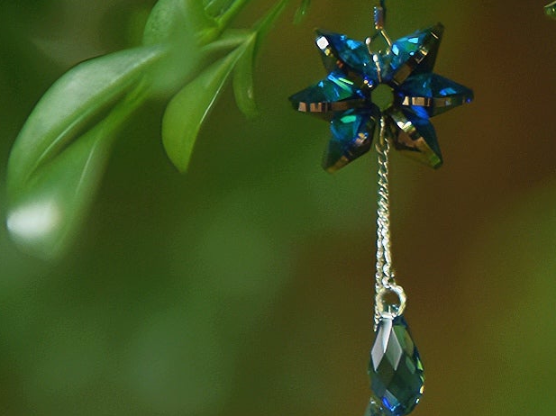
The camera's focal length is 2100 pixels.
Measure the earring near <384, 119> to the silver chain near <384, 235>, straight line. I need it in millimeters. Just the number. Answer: 14
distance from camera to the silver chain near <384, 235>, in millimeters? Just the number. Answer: 244
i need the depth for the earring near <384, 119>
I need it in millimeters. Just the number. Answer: 239
